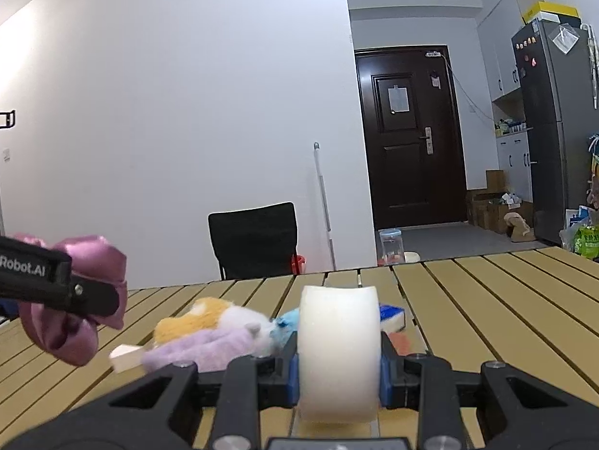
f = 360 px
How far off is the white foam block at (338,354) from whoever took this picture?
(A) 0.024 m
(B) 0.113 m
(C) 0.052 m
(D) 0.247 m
(B) 0.113 m
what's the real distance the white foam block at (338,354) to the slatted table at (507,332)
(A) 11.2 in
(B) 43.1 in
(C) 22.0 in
(A) 11.2 in
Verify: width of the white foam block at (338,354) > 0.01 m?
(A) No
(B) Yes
(B) Yes
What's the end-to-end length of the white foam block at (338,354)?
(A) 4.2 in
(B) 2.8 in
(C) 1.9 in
(C) 1.9 in
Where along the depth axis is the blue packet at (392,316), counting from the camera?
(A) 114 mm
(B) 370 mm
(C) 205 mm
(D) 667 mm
(B) 370 mm
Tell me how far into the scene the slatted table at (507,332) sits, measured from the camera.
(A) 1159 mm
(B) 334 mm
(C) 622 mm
(B) 334 mm
